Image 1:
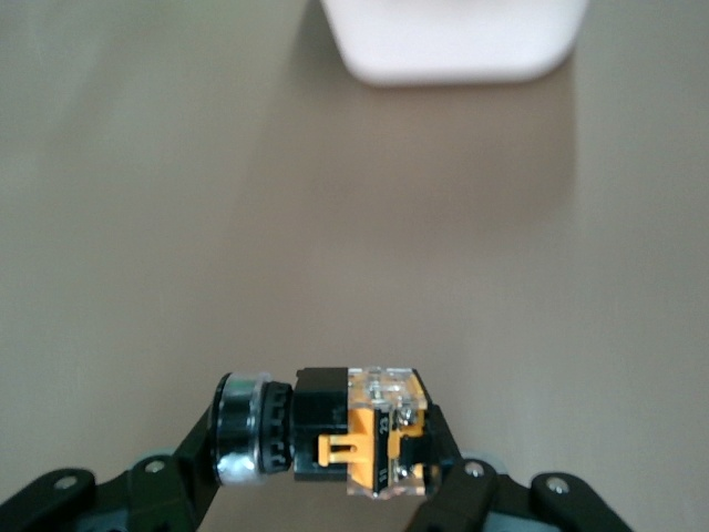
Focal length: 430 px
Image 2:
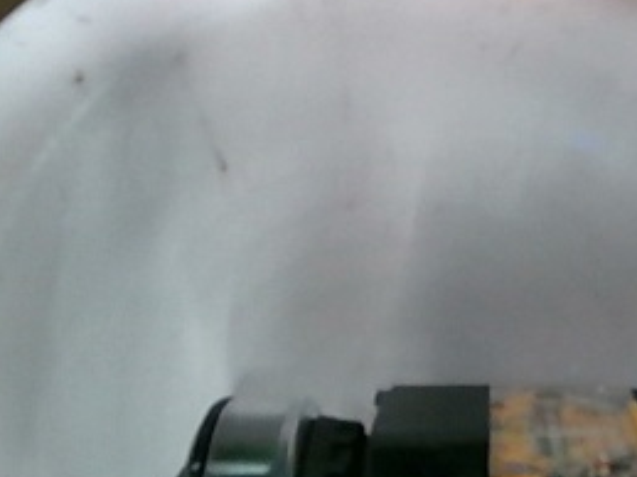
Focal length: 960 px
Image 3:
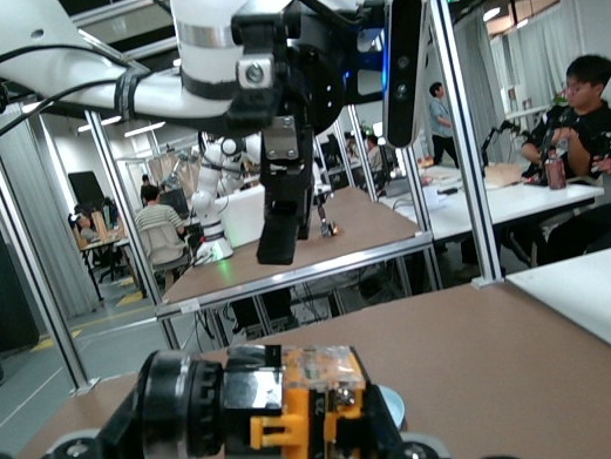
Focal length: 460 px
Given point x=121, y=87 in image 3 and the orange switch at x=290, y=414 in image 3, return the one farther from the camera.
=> point x=121, y=87 in image 3
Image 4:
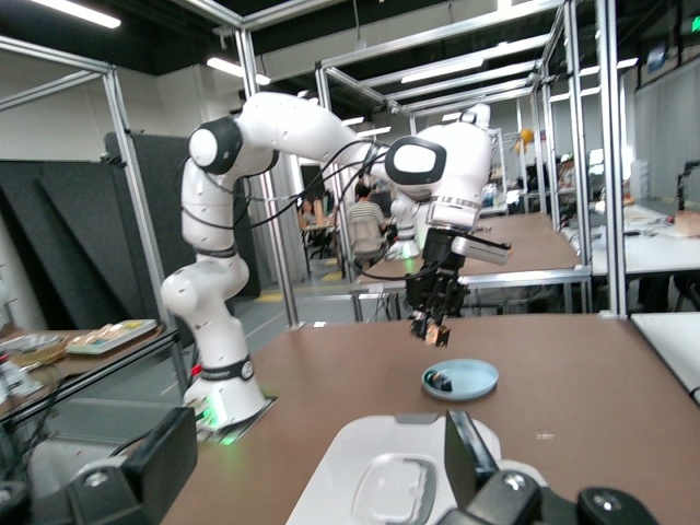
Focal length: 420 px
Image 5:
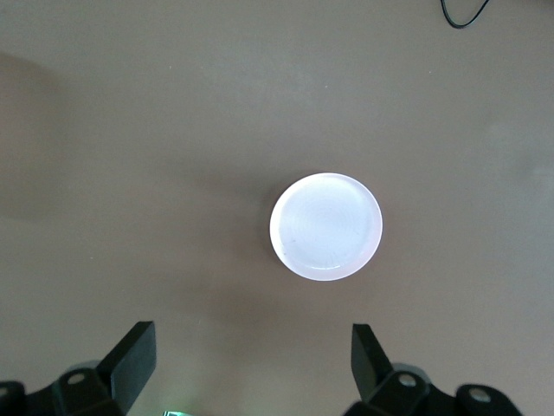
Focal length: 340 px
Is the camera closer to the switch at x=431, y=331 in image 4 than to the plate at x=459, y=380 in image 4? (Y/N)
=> Y
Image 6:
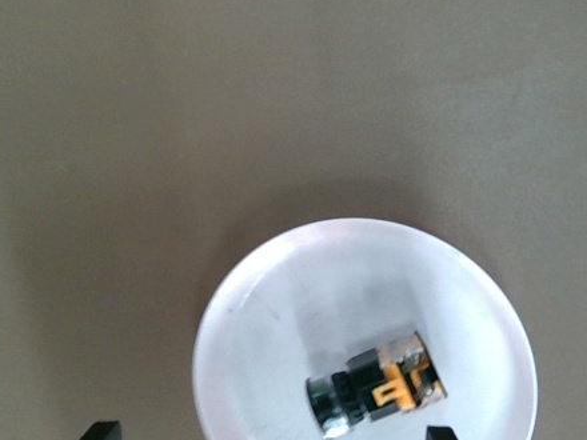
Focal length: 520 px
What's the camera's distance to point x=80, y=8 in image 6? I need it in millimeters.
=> 314 mm
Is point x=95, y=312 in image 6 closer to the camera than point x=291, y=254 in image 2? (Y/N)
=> N
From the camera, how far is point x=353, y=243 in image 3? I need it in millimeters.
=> 2090 mm
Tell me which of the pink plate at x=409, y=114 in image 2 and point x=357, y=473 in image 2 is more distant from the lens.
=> the pink plate at x=409, y=114 in image 2
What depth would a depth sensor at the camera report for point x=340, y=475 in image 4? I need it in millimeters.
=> 545 mm
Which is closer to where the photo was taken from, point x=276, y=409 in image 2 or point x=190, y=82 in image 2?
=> point x=276, y=409 in image 2
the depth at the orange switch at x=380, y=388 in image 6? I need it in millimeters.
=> 249 mm
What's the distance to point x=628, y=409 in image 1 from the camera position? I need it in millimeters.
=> 239 mm
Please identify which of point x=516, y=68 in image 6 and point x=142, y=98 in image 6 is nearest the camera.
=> point x=516, y=68 in image 6
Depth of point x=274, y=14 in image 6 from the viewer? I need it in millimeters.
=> 287 mm
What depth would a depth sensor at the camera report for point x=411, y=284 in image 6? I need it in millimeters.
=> 277 mm
